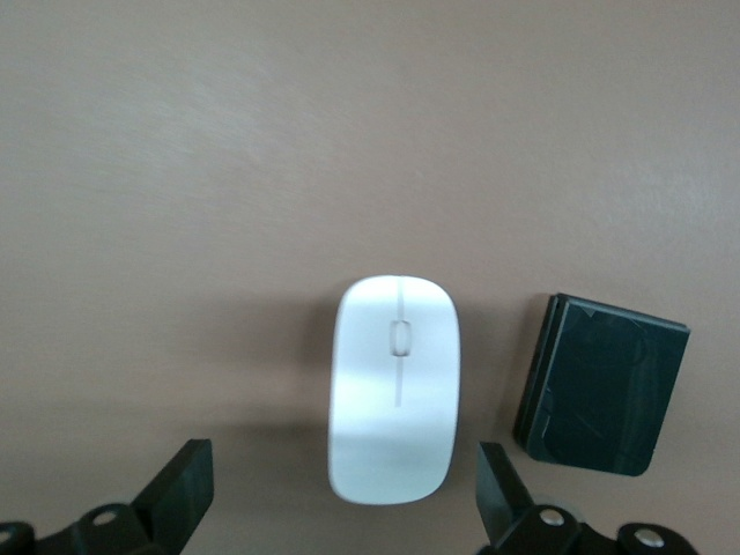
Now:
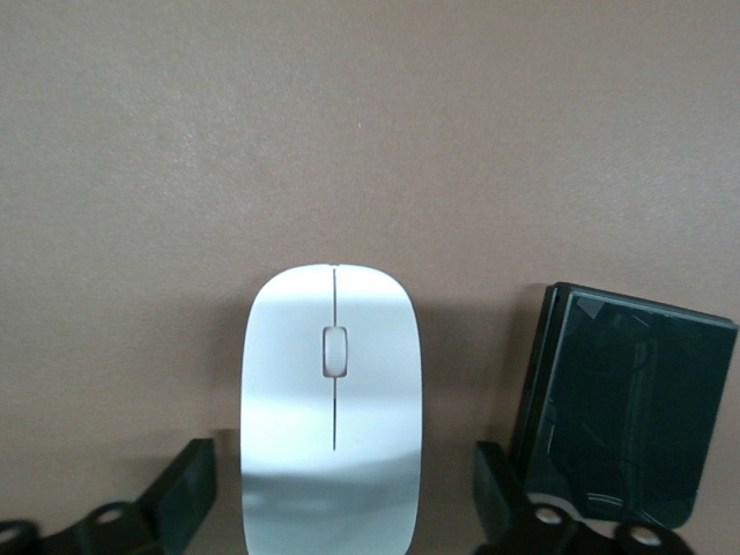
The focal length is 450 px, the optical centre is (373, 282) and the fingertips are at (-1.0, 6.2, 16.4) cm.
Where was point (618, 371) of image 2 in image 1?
[599, 361]
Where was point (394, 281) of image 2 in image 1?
[441, 289]
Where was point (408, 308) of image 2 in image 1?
[452, 309]
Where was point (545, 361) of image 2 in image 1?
[546, 350]
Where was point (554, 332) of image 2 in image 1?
[554, 329]
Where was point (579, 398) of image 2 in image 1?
[570, 379]
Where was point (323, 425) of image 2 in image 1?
[390, 393]
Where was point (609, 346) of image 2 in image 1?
[594, 342]
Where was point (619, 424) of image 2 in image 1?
[598, 400]
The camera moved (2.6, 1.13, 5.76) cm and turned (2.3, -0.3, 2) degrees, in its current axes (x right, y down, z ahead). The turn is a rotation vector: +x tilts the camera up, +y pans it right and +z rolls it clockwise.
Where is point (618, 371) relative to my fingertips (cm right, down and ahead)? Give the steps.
Same point in image 1: (599, 361)
Lens distortion: small
With the camera's turn undone = (599, 361) rotated by (-2.3, 0.3, -2) degrees = (607, 372)
Disparity in x = 607 − 618 = -11 px
Pixels from centre = 607 − 373 = 234 px
Depth = (focal length × move right − pixels from centre × move ahead) / disparity = (450 × 2.6 − 234 × 5.76) / (-11) = (1170 − 1347.84) / (-11) = -177.84 / (-11) = 16.2 cm
Right of the camera = (x − centre x) × depth / focal length = (618 − 373) × 16.2 / 450 = 8.8 cm
Down from the camera = (y − centre y) × depth / focal length = (371 − 282) × 16.2 / 450 = 3.2 cm
Offset = (right, down, depth) − fingertips = (8.8, 3.2, 16.2) − (-1.0, 6.2, 16.4) = (9.8, -3.0, -0.2) cm
Would the fingertips close on that exact spot? no
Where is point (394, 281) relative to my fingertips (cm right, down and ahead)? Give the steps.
Same point in image 1: (441, 289)
Lens distortion: small
With the camera's turn undone = (441, 289) rotated by (-2.3, 0.3, -2) degrees = (444, 305)
Disparity in x = 444 − 394 = 50 px
Pixels from centre = 444 − 373 = 71 px
Depth = (focal length × move right − pixels from centre × move ahead) / disparity = (450 × 2.6 − 71 × 5.76) / 50 = (1170 − 408.96) / 50 = 761.04 / 50 = 15.2 cm
Right of the camera = (x − centre x) × depth / focal length = (394 − 373) × 15.2 / 450 = 0.7 cm
Down from the camera = (y − centre y) × depth / focal length = (281 − 282) × 15.2 / 450 = 0.0 cm
Offset = (right, down, depth) − fingertips = (0.7, 0.0, 15.2) − (-1.0, 6.2, 16.4) = (1.7, -6.2, -1.2) cm
Would the fingertips close on that exact spot? no
